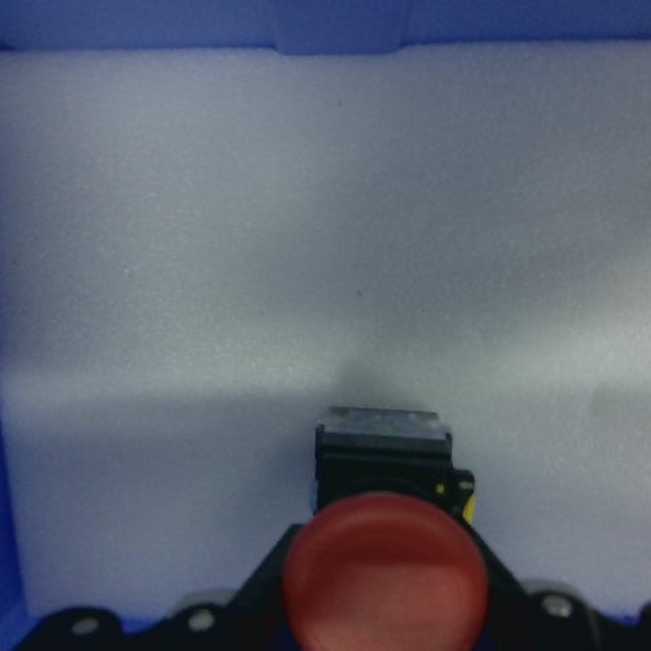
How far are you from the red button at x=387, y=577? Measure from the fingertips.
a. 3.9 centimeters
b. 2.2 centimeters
a
